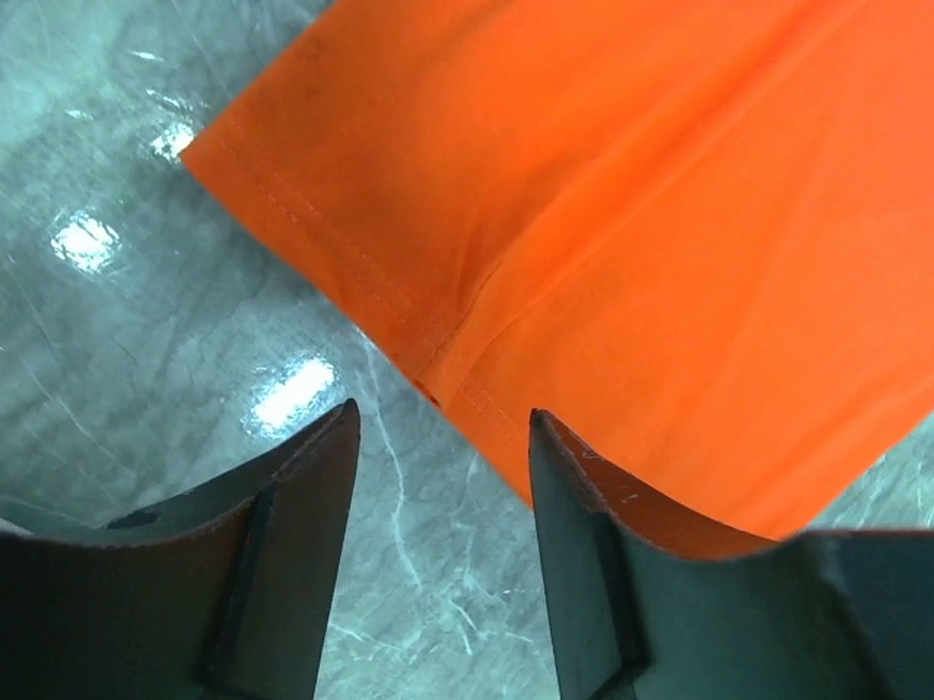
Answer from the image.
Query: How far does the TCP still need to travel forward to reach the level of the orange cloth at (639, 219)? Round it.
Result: Only counting the approach direction, the orange cloth at (639, 219) is forward of the fingertip plane by 9 cm.
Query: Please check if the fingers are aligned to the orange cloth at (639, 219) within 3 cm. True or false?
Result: False
